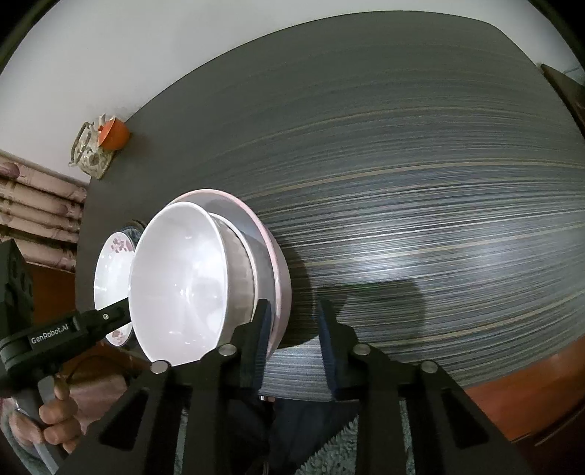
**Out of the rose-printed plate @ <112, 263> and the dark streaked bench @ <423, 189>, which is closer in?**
the dark streaked bench

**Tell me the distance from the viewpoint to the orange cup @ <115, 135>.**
around 36.6 cm

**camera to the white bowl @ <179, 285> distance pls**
around 18.0 cm

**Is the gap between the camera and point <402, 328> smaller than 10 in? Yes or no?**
yes

